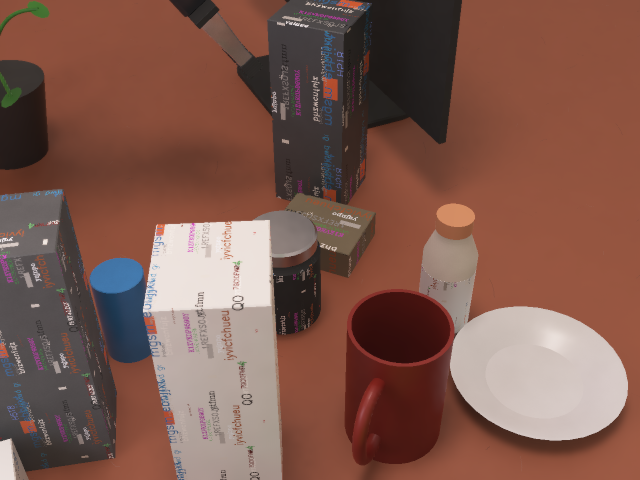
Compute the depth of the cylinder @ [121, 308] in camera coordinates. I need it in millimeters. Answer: 630 mm.
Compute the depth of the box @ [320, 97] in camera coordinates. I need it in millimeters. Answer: 750 mm.
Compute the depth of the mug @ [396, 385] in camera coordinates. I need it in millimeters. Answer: 536 mm.
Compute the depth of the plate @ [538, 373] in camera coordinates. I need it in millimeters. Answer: 656 mm.
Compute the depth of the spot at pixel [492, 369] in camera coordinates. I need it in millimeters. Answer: 659 mm.
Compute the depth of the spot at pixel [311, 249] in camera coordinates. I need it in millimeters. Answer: 648 mm.
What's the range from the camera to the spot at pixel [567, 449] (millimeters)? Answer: It's 603 mm away.
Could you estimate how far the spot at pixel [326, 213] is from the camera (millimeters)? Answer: Somewhere near 782 mm.
